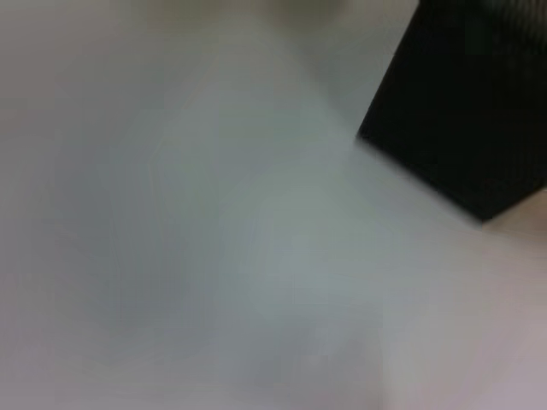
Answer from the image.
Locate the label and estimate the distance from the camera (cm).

Not found

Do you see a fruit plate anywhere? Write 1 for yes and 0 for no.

0

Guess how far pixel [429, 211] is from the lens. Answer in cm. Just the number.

24.6

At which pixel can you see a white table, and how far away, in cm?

[214, 257], 23.5 centimetres

